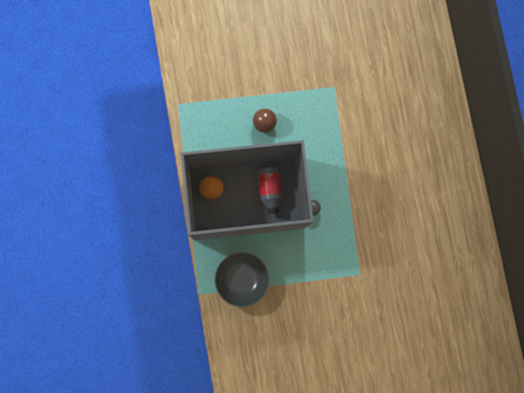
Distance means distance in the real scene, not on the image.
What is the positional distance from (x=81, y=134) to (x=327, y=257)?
1130mm

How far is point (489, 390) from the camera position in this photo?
183.0cm

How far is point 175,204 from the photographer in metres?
2.49

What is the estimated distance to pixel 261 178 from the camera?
1827 millimetres

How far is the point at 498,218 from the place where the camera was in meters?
1.85

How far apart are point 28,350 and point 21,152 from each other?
2.318 ft

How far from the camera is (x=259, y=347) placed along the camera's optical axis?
1822mm

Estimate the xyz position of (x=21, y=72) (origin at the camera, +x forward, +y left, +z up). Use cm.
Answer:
(252.9, 88.4, 45.6)

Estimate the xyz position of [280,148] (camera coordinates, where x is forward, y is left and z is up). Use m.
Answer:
(1.712, -0.046, 0.119)

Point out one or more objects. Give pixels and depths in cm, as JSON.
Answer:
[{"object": "bottle", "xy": [270, 188], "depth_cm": 181.4}]

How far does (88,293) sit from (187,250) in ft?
1.24

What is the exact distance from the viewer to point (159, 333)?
7.983 feet

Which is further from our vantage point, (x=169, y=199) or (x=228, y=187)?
(x=169, y=199)

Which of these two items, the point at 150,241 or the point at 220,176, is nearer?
the point at 220,176

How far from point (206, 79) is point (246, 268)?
53.3 centimetres

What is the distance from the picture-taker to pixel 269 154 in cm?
177.5

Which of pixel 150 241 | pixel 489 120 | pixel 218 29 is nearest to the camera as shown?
pixel 489 120

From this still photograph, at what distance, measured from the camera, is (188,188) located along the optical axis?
173.1 centimetres
